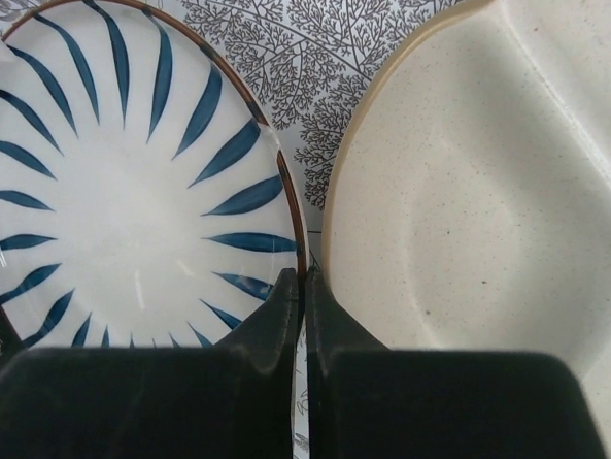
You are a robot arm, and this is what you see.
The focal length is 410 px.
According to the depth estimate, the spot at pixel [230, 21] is 17.6 cm from the camera.
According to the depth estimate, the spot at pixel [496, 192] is 14.9 cm from the camera.
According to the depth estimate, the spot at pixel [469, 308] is 16.2 cm from the camera.
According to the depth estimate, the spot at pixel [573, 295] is 13.7 cm from the camera.
